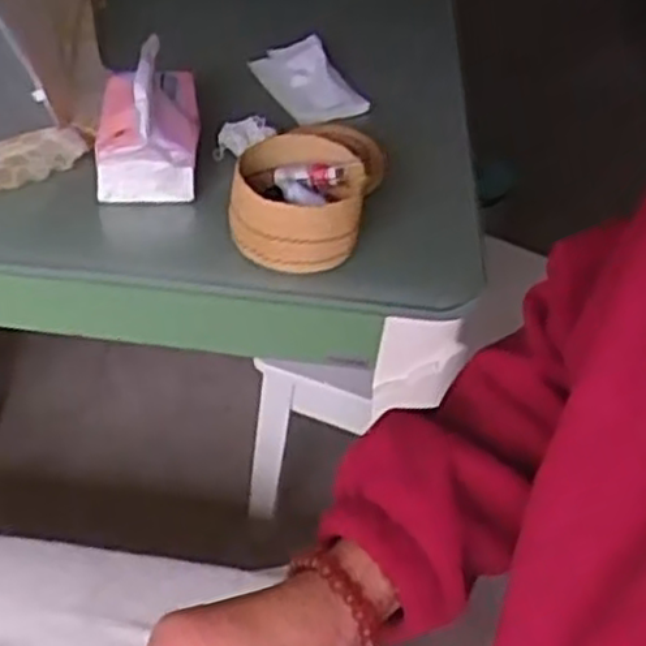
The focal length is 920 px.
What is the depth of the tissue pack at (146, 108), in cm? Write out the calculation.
Endpoints: (151, 34), (151, 203)
True size ~ 15.6 cm
Size in pixels = 203 - 34 = 169 px
Depth = focal length * true size / size in pixels = 920 * 15.6 / 169 = 84.9 cm
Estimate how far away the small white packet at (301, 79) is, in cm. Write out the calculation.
Endpoints: (248, 63), (369, 108)
True size ~ 14.2 cm
Size in pixels = sqrt((369 - 248)**2 + (108 - 63)**2) = 129 px
Depth = focal length * true size / size in pixels = 920 * 14.2 / 129 = 101.3 cm
